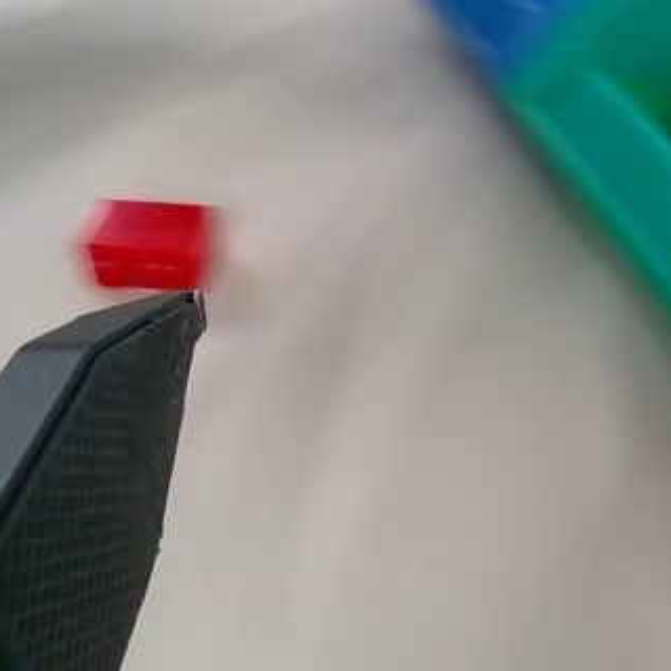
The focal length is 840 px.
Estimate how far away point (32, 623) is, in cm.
6.1
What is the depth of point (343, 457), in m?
0.201
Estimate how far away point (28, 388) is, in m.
0.069
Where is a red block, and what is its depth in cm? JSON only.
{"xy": [154, 247], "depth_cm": 21.8}
